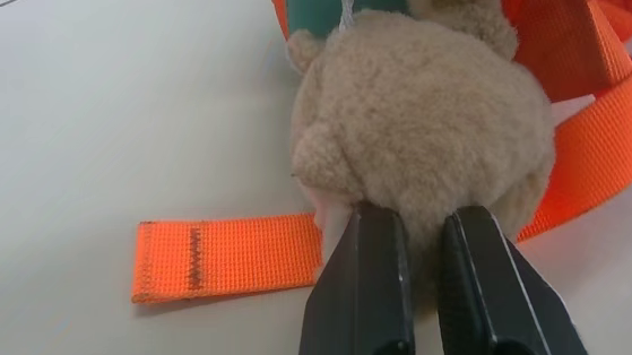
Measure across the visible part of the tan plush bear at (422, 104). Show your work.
Actual size ≈ 5.9 cm
Edge pixels: (293, 108), (548, 101)
Size in pixels = √((548 − 293)² + (108 − 101)²) = 255 px
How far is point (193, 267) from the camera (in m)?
0.131
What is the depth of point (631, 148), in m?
0.129
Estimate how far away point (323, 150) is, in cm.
8.5
